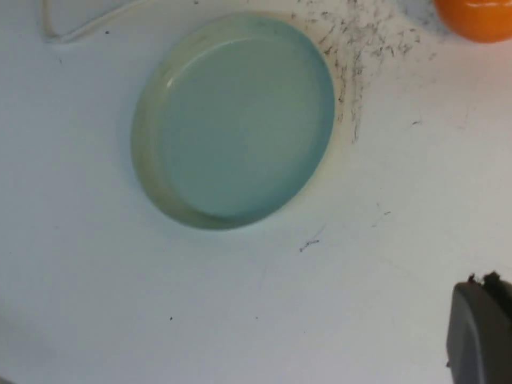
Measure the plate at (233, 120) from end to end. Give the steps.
Physical span ~ 18.7 cm
Endpoints: (177, 220), (289, 25)
Span in the image = sqrt((289 - 177)**2 + (220 - 25)**2) = 225 px
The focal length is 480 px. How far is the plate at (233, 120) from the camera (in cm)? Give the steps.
Depth = focal length * physical span / span in the image = 480 * 18.7 / 225 = 39.9 cm
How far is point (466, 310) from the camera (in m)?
0.096
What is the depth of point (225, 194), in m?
0.401
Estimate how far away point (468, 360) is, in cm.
8.6
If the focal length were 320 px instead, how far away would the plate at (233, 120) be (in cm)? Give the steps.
Depth = focal length * physical span / span in the image = 320 * 18.7 / 225 = 26.6 cm
